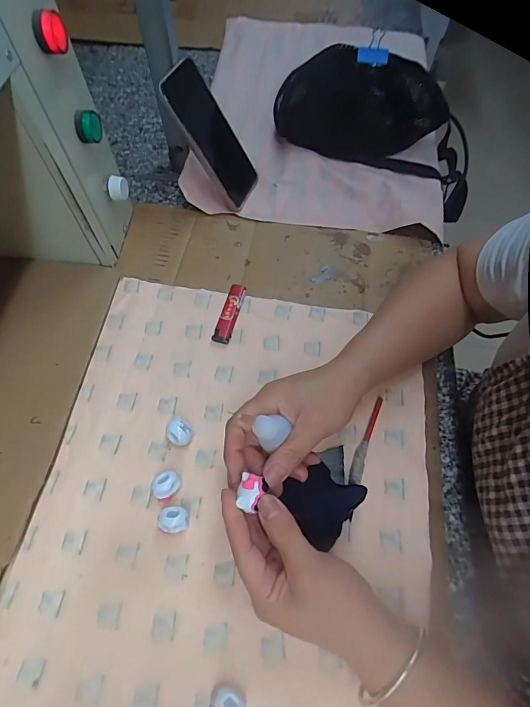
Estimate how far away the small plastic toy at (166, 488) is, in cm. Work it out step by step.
Endpoints: (166, 471), (166, 501)
Actual span ≈ 2.7 cm
Span in pixels = 501 - 471 = 30 px
Focal length ≈ 400 px
Distance = focal length * actual span / span in pixels = 400 * 2.7 / 30 = 36.0 cm
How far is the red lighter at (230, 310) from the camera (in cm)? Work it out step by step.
Endpoints: (241, 285), (219, 343)
Actual span ≈ 7.0 cm
Span in pixels = sqrt((241 - 219)^2 + (343 - 285)^2) = 62 px
Distance = focal length * actual span / span in pixels = 400 * 7.0 / 62 = 45.2 cm
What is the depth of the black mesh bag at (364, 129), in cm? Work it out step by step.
Endpoints: (277, 92), (468, 189)
Actual span ≈ 30.2 cm
Span in pixels = sqrt((468 - 277)^2 + (189 - 92)^2) = 214 px
Distance = focal length * actual span / span in pixels = 400 * 30.2 / 214 = 56.4 cm
